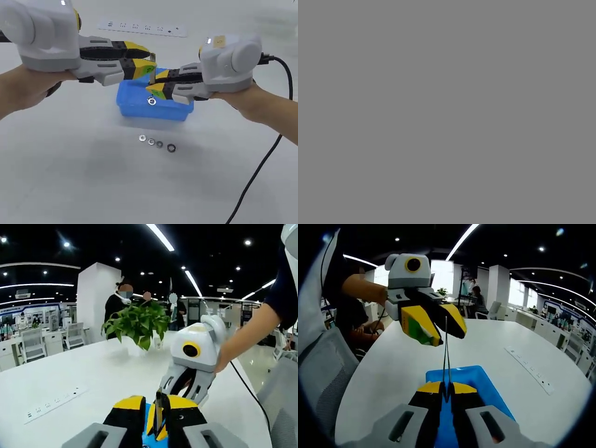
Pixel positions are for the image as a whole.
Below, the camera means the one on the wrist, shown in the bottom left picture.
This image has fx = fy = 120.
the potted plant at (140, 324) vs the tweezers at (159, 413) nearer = tweezers
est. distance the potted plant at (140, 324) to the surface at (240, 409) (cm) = 56.6
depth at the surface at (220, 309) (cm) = 484.4
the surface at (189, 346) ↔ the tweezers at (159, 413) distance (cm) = 10.0
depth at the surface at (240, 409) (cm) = 22.4
